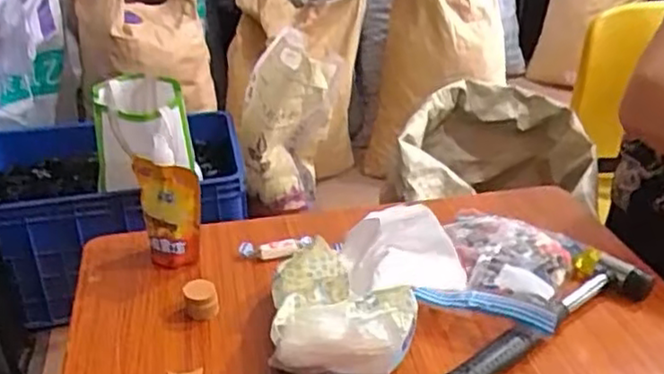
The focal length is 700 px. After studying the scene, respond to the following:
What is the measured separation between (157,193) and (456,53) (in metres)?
1.435

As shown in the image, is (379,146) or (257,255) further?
(379,146)

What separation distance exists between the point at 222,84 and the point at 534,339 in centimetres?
217.8

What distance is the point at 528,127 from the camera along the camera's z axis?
3.679 ft

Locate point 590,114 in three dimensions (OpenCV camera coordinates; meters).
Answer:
(0.425, -0.119, 1.151)

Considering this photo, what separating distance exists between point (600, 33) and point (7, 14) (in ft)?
6.160

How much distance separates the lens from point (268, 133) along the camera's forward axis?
1.898 metres

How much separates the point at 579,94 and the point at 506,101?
0.120m

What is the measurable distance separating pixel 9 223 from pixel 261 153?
66.0 centimetres

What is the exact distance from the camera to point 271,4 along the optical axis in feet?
7.852

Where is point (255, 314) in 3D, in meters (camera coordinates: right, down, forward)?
(-0.064, 0.106, 0.579)

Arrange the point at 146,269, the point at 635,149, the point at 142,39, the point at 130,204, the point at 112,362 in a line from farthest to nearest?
the point at 142,39 > the point at 130,204 > the point at 635,149 > the point at 146,269 > the point at 112,362

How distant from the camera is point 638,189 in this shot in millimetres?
900

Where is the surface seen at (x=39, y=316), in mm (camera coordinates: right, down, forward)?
(-649, 287, 1543)

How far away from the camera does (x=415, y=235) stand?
1.744 feet

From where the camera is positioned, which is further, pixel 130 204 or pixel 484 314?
pixel 130 204

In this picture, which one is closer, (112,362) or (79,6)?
(112,362)

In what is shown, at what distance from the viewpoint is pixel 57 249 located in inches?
59.47

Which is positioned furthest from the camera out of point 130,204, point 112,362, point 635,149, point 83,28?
point 83,28

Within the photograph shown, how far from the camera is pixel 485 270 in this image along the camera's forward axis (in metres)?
0.578

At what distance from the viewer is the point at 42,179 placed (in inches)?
68.50

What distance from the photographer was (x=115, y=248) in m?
0.664

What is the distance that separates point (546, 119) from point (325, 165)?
130.1 cm
